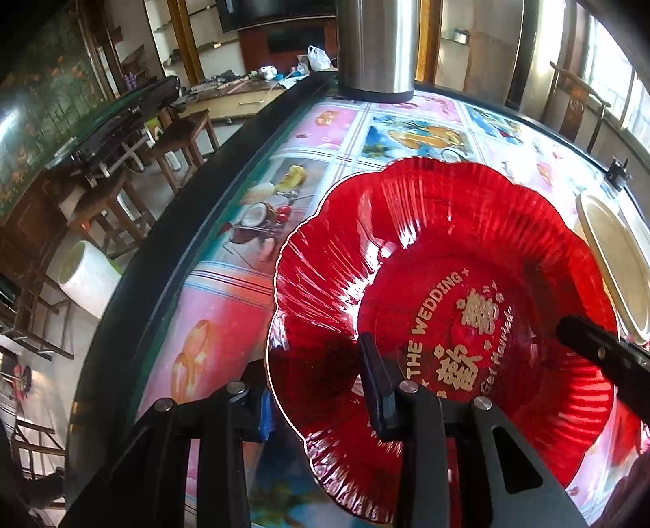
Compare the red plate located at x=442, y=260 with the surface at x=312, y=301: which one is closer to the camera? surface at x=312, y=301
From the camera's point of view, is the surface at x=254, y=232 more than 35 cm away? nope
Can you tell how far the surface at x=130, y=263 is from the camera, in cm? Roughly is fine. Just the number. 17
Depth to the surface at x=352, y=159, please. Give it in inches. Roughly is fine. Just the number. 8
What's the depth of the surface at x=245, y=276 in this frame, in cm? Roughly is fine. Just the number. 15
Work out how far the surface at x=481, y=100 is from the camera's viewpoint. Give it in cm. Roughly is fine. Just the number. 34
